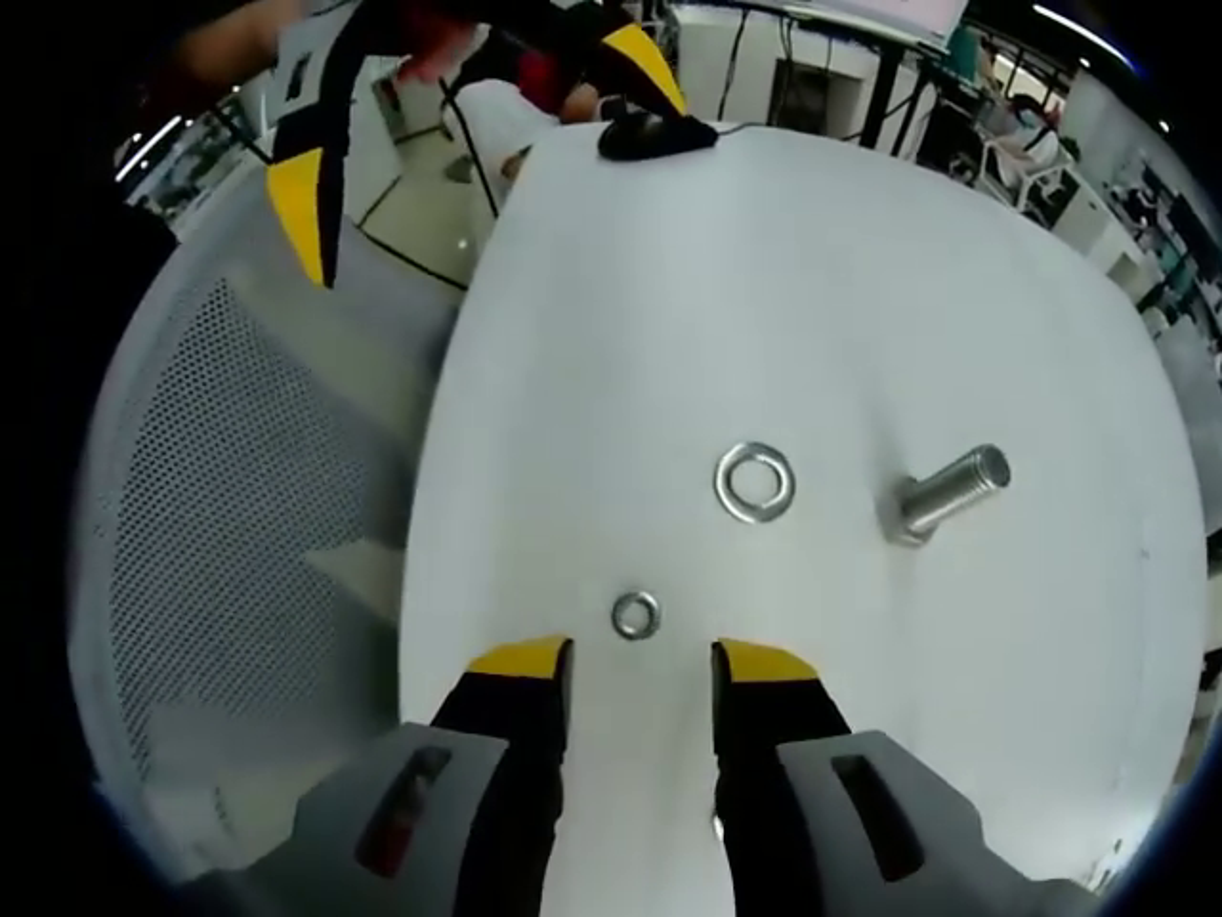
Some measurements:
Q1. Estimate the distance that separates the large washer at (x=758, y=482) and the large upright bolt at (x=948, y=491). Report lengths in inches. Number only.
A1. 3.1

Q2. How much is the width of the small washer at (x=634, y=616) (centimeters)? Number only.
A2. 1.9

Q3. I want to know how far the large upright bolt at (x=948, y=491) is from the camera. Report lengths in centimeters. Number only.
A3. 11.2

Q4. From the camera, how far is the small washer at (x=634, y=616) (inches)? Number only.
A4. 5.8

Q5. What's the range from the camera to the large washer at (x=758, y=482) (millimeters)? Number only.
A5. 163

